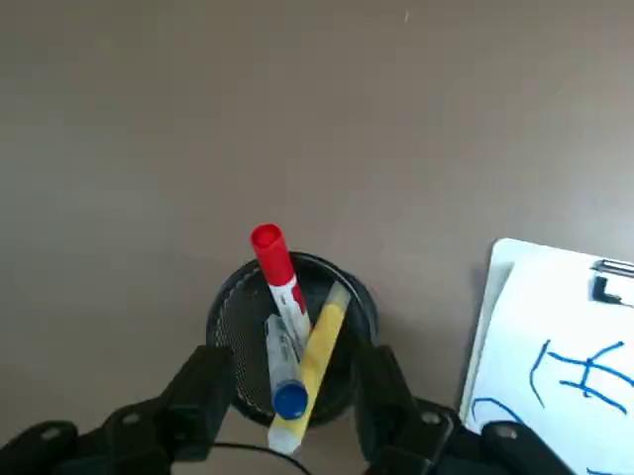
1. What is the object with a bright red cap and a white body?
A marker pen
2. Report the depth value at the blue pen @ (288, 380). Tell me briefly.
The blue pen @ (288, 380) is at a depth of 0.167 m.
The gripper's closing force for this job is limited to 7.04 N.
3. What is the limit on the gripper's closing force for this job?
The closing force is limited to 7.04 N.
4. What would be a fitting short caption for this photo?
Gripper reaching for pens in a cup
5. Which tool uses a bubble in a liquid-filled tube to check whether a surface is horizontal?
A spirit level
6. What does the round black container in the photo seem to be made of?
It seems to be made of black metal mesh.
